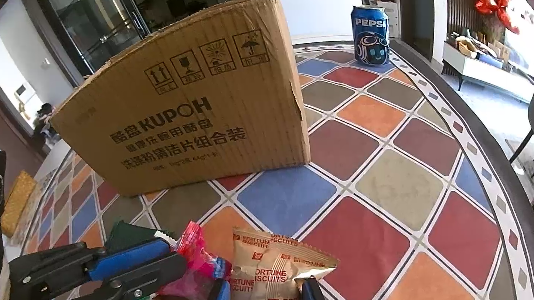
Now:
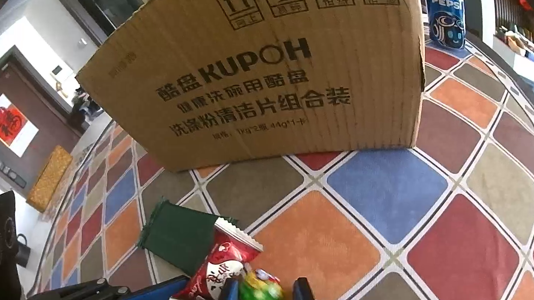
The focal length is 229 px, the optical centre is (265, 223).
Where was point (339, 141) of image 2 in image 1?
[245, 166]
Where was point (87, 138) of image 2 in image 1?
[49, 163]
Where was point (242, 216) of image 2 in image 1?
[177, 229]
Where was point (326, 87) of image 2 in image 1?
[226, 129]
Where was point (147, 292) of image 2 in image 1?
moved
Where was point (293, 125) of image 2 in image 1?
[208, 157]
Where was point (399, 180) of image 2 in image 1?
[293, 191]
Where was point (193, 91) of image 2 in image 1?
[136, 137]
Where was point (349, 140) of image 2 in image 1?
[253, 164]
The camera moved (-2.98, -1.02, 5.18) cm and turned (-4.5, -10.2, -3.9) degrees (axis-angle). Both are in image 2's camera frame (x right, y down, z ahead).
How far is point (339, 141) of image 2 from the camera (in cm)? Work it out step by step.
Same point in image 1: (245, 166)
Lens distortion: too large to triangulate
Depth ≈ 14.8 cm
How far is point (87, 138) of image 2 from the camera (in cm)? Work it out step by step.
Same point in image 1: (49, 163)
Lens distortion: too large to triangulate
Depth ≈ 67.1 cm
